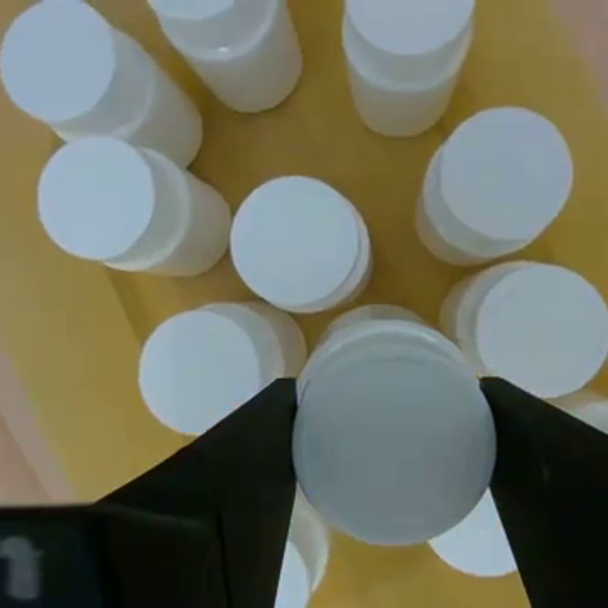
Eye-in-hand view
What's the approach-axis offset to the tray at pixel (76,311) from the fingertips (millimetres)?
About 118 millimetres.

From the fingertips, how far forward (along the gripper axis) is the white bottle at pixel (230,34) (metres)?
About 0.083 metres.

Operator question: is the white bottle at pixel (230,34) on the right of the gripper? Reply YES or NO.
NO.

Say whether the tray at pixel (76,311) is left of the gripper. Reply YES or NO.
YES.

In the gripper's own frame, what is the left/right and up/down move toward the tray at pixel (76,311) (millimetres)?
Left by 124 millimetres, down by 24 millimetres.

